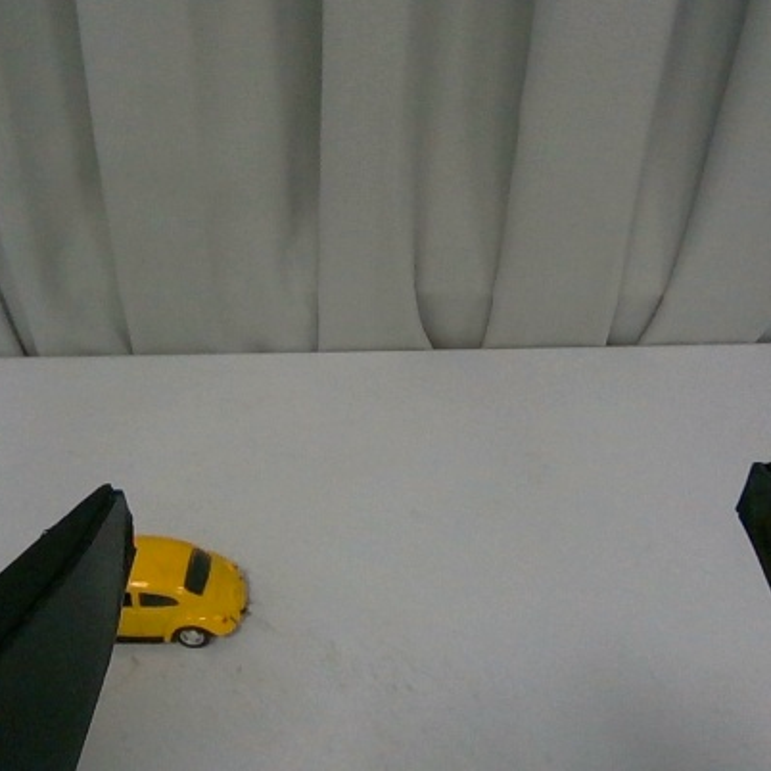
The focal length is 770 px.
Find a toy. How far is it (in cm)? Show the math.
Position in the image: (185, 597)
Endpoints: (178, 641), (194, 544)
Size in the image = sqrt((194 - 178)^2 + (641 - 544)^2) = 98 px
Real size: about 4.6 cm
Depth = focal length * real size / size in the image = 770 * 4.6 / 98 = 36.1 cm
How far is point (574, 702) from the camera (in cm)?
35.1
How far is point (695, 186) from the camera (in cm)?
51.5
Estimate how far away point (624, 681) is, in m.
0.360
